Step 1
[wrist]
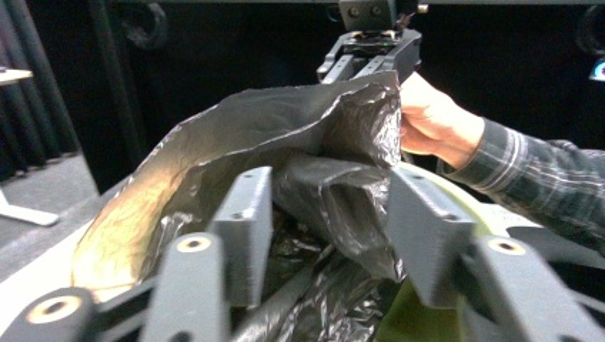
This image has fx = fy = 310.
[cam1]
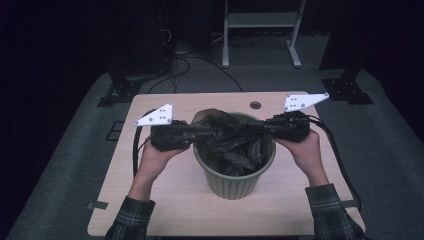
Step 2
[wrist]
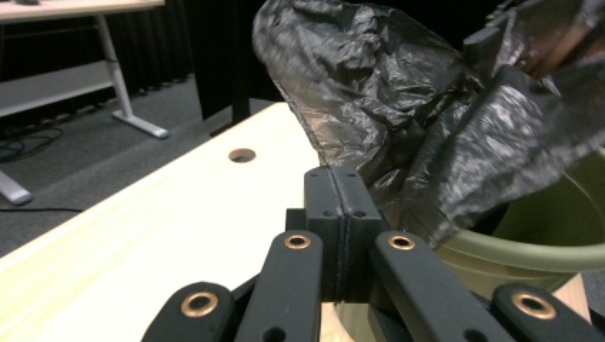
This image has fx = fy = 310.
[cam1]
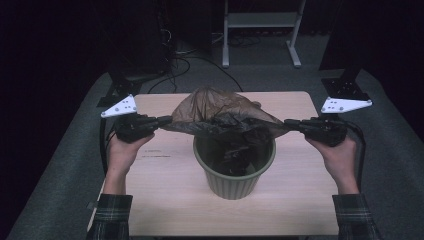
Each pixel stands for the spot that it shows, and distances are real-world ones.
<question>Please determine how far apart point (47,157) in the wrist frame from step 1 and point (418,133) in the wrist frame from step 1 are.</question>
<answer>9.0 ft</answer>
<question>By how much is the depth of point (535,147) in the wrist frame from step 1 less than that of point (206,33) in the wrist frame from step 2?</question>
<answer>3.9 ft</answer>
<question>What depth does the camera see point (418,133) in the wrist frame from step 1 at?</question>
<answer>1.0 ft</answer>
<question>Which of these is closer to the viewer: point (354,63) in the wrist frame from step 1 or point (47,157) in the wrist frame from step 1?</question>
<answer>point (354,63) in the wrist frame from step 1</answer>
